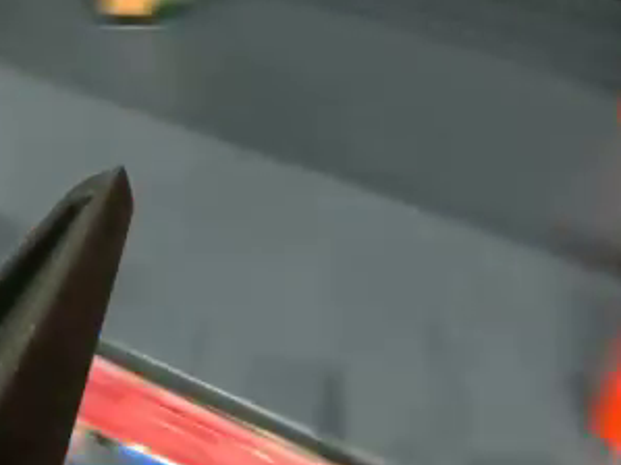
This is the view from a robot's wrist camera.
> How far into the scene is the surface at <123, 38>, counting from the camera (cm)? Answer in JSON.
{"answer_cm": 43.3}
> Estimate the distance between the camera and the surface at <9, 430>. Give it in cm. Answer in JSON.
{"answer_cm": 7.8}
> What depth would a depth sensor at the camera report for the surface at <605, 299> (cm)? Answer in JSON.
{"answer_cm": 31.8}
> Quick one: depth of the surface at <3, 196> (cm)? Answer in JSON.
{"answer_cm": 36.6}
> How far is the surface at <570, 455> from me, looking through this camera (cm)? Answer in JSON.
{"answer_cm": 27.7}
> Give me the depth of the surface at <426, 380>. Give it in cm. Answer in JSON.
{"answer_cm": 29.9}
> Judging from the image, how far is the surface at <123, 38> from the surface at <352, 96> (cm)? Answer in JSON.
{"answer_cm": 15.5}
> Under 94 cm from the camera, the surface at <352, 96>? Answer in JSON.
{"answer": true}
